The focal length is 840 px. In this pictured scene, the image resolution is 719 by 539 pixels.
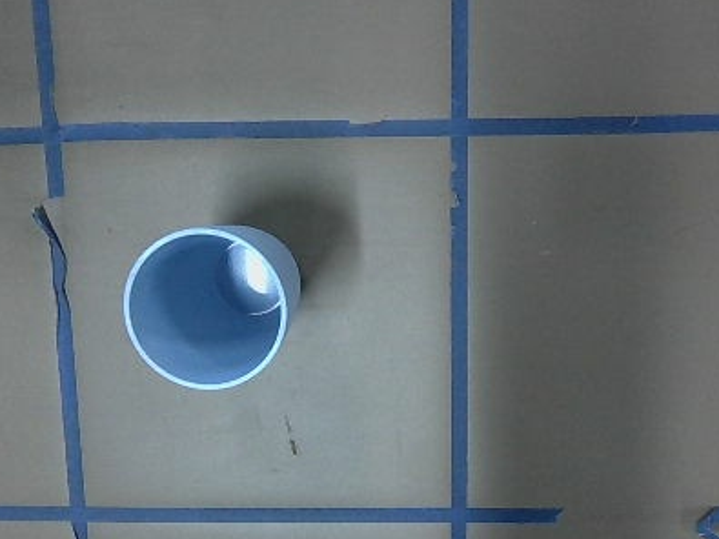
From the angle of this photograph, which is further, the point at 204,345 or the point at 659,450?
the point at 659,450

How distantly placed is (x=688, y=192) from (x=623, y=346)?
0.10m

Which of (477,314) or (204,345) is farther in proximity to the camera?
(477,314)

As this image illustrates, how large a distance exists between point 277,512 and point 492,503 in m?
0.13

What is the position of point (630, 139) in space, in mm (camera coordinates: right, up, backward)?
(156, 75, -476)

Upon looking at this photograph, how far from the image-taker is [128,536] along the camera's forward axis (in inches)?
21.37

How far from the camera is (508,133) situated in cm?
48.2

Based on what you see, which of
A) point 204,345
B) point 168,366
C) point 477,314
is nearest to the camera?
point 168,366

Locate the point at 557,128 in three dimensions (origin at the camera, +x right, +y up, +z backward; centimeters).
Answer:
(11.4, 8.1, -47.9)

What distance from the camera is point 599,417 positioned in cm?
50.2

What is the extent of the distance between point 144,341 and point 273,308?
103 mm

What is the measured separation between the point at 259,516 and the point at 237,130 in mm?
238

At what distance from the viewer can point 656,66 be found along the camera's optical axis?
18.46 inches

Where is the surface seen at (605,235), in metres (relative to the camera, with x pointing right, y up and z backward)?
(0.144, 0.020, -0.486)

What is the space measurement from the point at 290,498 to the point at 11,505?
177 mm

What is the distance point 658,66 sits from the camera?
46.9 centimetres

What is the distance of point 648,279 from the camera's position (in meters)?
0.49

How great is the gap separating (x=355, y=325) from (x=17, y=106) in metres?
0.24

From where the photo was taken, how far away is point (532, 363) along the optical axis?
501 mm

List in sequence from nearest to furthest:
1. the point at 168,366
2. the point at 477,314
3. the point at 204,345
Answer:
1. the point at 168,366
2. the point at 204,345
3. the point at 477,314

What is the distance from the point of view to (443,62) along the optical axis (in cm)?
48.0

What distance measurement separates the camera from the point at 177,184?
1.661 feet

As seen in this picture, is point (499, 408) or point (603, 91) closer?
point (603, 91)
